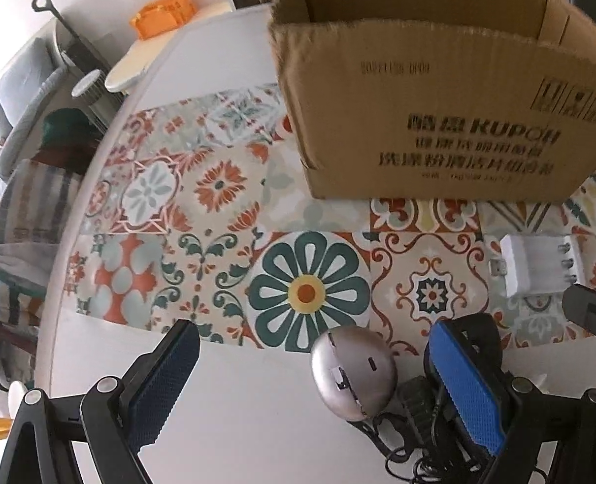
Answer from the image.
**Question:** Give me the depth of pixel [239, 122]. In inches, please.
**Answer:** 12.1 in

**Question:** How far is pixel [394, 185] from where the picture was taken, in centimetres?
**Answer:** 21.2 cm

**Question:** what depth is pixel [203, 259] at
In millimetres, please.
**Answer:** 248 mm

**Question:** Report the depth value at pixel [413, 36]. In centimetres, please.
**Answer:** 9.9 cm

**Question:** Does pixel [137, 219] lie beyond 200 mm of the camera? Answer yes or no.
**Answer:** Yes

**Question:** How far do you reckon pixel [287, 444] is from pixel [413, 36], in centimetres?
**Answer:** 24.8 cm

